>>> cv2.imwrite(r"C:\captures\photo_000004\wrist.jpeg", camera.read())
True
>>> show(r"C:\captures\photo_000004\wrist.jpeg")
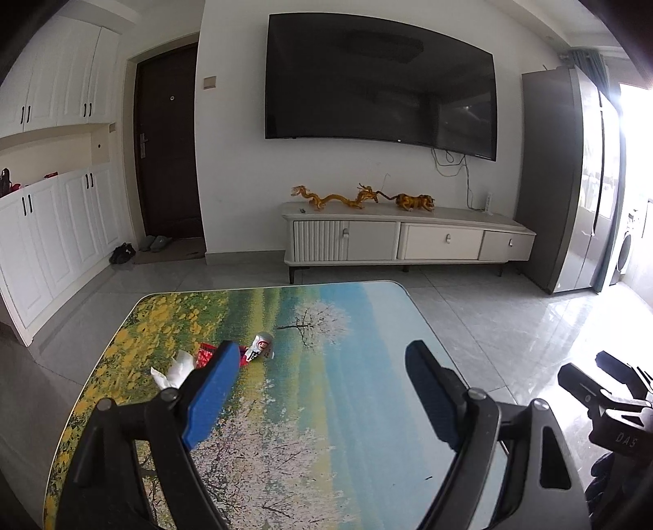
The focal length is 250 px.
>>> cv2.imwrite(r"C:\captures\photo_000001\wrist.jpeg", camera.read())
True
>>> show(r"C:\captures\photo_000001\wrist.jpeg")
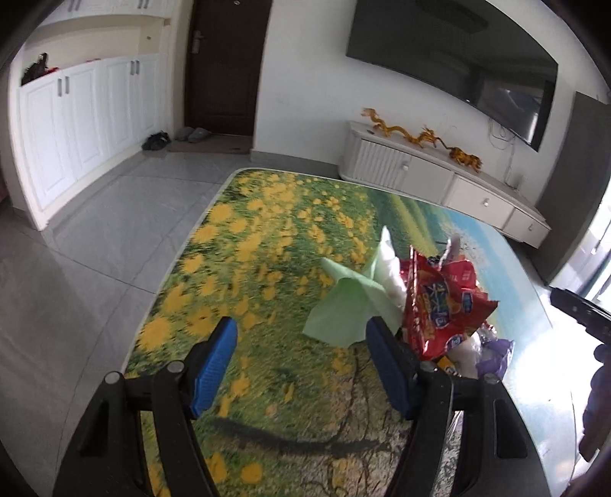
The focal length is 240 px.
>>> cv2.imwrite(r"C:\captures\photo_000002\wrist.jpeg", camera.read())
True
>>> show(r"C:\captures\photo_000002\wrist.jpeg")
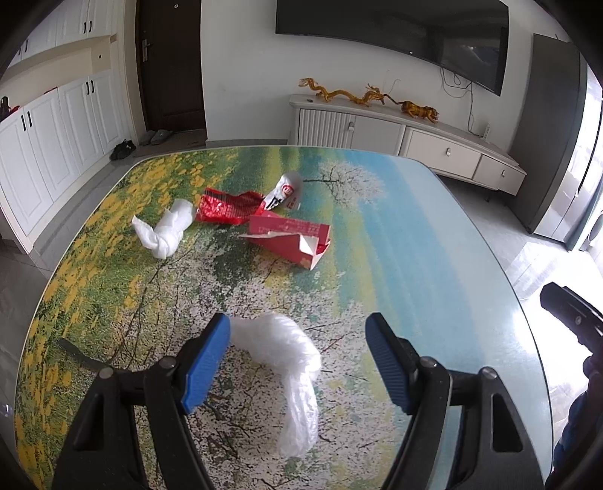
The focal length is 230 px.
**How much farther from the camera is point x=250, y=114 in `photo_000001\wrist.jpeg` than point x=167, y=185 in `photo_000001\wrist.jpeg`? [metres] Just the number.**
0.569

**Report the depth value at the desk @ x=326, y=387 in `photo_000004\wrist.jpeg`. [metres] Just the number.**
0.299

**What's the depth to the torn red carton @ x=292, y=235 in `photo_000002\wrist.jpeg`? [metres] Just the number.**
0.180

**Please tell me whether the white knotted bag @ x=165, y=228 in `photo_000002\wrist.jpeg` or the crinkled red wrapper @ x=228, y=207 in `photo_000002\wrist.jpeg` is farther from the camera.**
crinkled red wrapper

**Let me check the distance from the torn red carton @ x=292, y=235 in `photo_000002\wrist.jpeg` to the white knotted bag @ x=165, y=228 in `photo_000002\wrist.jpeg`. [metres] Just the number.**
0.123

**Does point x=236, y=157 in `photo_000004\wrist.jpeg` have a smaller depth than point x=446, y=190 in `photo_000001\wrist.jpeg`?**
nope

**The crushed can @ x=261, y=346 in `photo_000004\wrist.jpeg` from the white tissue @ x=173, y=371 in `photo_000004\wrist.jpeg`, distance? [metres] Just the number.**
0.131

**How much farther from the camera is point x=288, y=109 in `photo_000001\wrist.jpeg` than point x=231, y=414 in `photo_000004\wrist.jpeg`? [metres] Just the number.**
1.006

